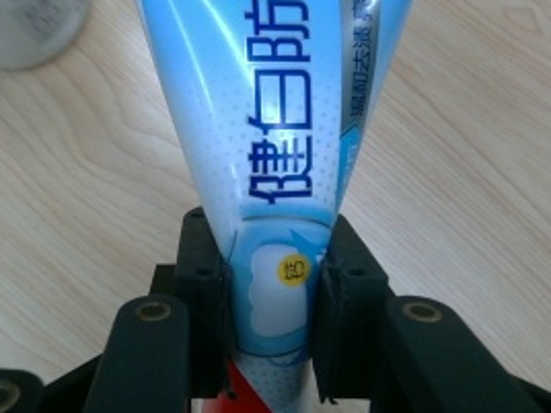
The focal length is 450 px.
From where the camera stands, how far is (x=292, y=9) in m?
0.074

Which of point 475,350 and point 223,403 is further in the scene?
point 223,403

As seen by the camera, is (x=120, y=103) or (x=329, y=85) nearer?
(x=329, y=85)

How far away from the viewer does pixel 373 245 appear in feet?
0.694

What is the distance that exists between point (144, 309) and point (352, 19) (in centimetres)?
5.9

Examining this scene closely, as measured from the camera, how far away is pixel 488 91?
22.5cm

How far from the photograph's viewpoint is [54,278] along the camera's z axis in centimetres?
19.7

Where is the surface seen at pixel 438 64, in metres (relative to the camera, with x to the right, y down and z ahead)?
(0.077, -0.068, 0.225)

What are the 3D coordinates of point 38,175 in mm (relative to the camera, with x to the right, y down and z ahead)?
(-114, -15, 202)

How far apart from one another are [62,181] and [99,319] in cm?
6.7

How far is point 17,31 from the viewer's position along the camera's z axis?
0.179 meters

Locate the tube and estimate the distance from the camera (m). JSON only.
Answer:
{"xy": [278, 120], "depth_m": 0.076}

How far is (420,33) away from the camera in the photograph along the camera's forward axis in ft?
0.742

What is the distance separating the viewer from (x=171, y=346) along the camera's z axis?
0.061m

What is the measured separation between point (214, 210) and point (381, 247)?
0.476 feet

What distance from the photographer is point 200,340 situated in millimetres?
77

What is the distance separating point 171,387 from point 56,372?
172mm

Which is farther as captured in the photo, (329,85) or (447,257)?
(447,257)
